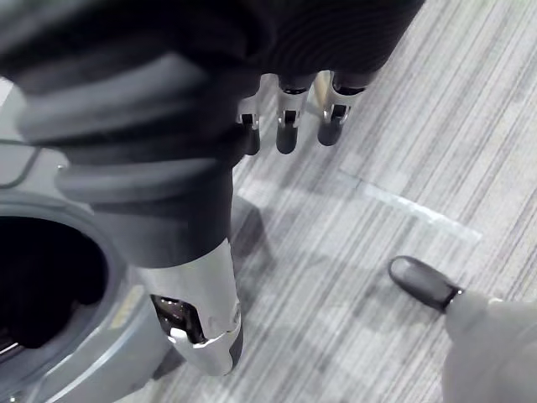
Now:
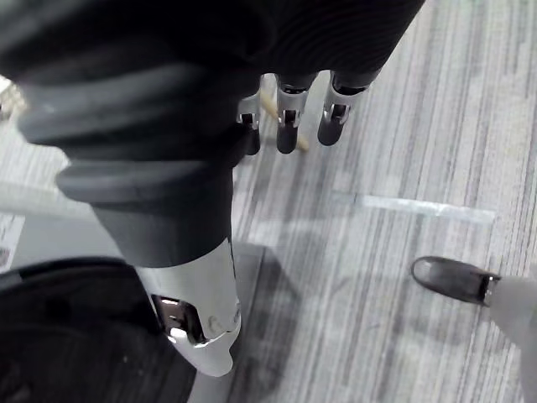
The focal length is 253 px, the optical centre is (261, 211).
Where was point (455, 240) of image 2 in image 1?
[437, 249]
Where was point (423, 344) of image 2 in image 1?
[376, 332]
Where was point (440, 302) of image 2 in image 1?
[404, 300]
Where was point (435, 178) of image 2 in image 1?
[441, 187]
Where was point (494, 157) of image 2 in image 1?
[502, 184]
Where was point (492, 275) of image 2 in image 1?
[460, 289]
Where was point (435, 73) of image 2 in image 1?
[479, 83]
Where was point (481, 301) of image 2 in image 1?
[442, 309]
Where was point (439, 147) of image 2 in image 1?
[456, 158]
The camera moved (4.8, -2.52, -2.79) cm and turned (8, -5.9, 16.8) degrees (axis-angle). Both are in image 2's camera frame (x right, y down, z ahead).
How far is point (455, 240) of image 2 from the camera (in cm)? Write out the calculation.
Match in image 1: (437, 249)
Lens distortion: small
Without the rotation = (437, 249) rotated by (-8, 5.9, -16.8) degrees = (492, 228)
Shift in x = 492 - 455 = 37 px
Pixels from centre = 492 - 261 = 231 px
Depth = (focal length * move right - pixels from centre * move ahead) / shift = (253 * 4.8 - 231 * (-2.79)) / 37 = (1214.4 - (-644.49)) / 37 = 1858.89 / 37 = 50.2 cm
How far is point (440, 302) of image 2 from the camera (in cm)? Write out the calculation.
Match in image 1: (404, 300)
Lens distortion: small
Without the rotation = (404, 300) rotated by (-8, 5.9, -16.8) degrees = (477, 293)
Shift in x = 477 - 440 = 37 px
Pixels from centre = 477 - 261 = 216 px
Depth = (focal length * move right - pixels from centre * move ahead) / shift = (253 * 4.8 - 216 * (-2.79)) / 37 = (1214.4 - (-602.64)) / 37 = 1817.04 / 37 = 49.1 cm
